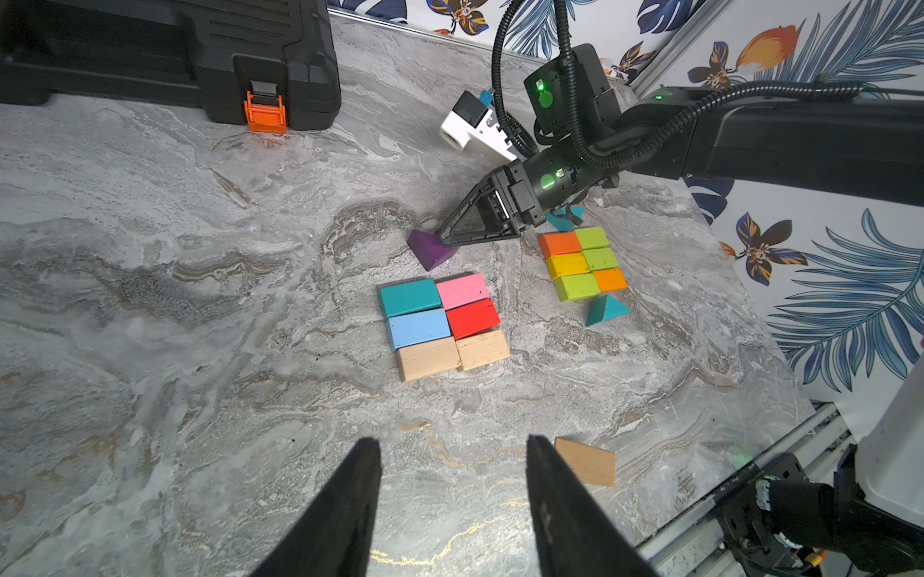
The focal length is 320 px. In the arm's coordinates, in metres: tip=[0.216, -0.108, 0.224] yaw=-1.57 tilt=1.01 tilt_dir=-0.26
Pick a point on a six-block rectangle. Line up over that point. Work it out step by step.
Six-block rectangle: pixel (443, 327)
Going straight down, the gripper lands at: (358, 455)
Gap right in the picture ≈ 0.069 m
Gap up in the picture ≈ 0.109 m
Picture right, in the arm's axes = (cos(yaw), sin(yaw)) = (cos(-1.57), sin(-1.57)) = (0.001, -1.000)
Picture up, in the arm's axes = (-sin(yaw), cos(yaw)) = (1.000, 0.001)
Move = gap right · picture right + gap up · picture up = 0.069 · (0.001, -1.000) + 0.109 · (1.000, 0.001) = (0.109, -0.069) m
New position = tip + move = (0.216, -0.108) + (0.109, -0.069) = (0.325, -0.177) m
Distance to move = √(0.109² + (-0.069)²) = 0.129 m
Lined up already (within 0.02 m)? 0.129 ≥ 0.02, so no
